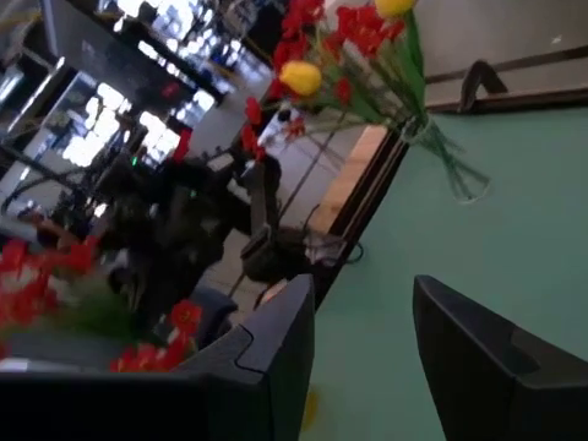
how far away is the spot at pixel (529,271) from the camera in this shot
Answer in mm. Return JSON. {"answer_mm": 425}
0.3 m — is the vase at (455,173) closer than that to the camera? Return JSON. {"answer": false}
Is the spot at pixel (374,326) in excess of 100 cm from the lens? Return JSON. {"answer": false}
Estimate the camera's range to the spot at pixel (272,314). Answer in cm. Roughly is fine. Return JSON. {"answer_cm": 8}
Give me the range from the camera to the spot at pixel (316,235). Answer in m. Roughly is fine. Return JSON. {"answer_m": 0.76}
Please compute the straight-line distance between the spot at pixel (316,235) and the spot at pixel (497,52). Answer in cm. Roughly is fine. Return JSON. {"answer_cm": 189}
